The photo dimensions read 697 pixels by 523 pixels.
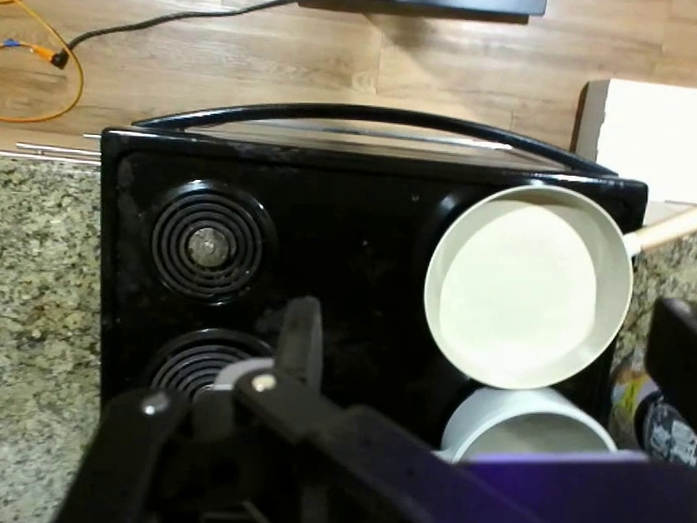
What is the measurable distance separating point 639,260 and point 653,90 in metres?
0.867

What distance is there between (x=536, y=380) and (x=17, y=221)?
2.509 feet

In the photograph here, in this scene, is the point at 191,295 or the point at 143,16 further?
the point at 143,16

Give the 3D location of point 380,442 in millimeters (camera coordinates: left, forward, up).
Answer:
(-5, 91, -27)

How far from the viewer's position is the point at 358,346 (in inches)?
34.96

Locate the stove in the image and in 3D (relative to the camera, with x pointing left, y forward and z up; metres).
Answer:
[354,255], at (-0.009, 0.856, 0.009)

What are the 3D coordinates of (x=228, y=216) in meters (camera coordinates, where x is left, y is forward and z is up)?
(0.161, 0.833, 0.060)

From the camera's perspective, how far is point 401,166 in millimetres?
831

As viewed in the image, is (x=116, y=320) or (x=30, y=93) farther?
(x=30, y=93)

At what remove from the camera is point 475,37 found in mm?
1663

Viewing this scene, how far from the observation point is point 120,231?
835 mm

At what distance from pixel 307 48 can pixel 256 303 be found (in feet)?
3.273

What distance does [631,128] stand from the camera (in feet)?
5.253

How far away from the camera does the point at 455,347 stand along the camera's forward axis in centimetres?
85.0

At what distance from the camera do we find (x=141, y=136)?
811 millimetres

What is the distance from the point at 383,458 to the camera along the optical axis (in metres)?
0.087
